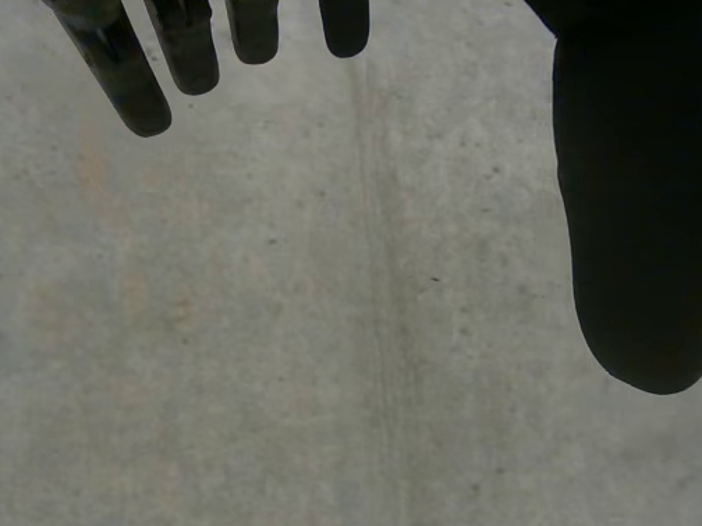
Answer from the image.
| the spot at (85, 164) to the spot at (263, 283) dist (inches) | 10 |
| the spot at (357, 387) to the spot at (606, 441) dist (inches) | 14 |
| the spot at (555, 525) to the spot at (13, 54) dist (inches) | 36 |
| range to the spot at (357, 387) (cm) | 68 |
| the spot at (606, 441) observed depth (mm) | 741 |
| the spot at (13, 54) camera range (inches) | 26 |
